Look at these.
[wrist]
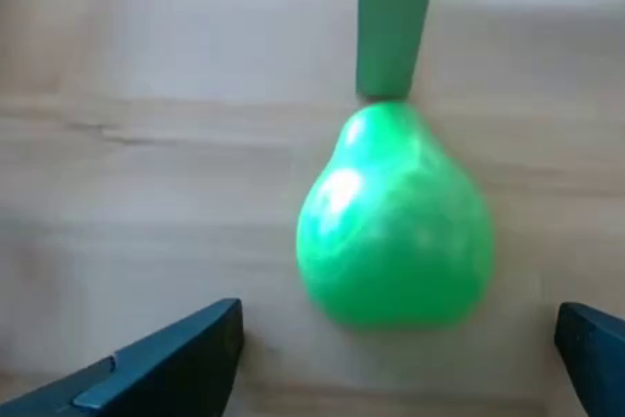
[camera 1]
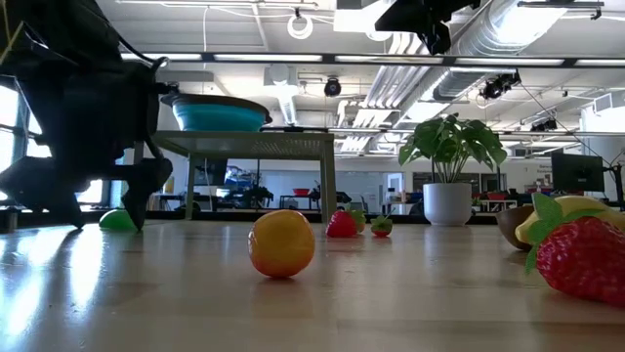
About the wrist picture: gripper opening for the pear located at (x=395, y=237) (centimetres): 4.3
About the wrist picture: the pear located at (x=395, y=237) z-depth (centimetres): 9.2
